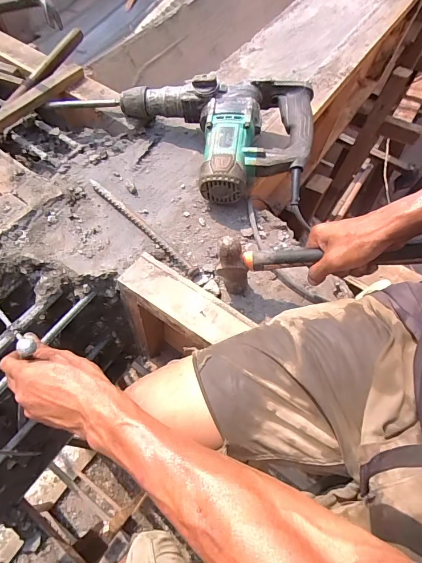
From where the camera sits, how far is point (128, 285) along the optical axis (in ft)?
1.740

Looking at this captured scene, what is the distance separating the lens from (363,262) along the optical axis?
442mm

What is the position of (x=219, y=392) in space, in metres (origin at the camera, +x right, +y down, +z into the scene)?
(0.008, 0.122, 0.386)

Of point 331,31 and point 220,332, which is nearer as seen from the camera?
point 220,332

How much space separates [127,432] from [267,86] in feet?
2.023

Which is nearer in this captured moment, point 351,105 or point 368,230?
point 368,230

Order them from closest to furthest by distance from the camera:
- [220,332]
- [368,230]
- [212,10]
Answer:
[368,230]
[220,332]
[212,10]

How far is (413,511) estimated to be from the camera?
0.319 m

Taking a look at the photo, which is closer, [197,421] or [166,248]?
[197,421]

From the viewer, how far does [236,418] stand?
381mm

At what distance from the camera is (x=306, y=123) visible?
0.612 m

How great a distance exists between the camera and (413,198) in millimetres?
411

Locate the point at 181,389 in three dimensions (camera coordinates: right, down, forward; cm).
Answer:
(-3.5, 12.3, 39.4)

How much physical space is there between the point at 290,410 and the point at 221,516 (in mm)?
161

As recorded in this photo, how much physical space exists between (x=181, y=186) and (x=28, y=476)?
2.209 feet

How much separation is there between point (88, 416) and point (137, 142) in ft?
1.840

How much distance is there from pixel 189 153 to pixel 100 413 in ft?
1.765

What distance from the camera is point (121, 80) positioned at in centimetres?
97.0

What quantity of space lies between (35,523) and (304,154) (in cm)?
87.5

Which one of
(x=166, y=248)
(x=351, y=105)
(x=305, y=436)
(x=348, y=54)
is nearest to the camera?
(x=305, y=436)

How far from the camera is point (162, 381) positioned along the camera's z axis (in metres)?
0.407

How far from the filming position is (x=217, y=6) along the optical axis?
1094mm

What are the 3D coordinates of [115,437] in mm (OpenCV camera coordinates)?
(-85, 139, 302)
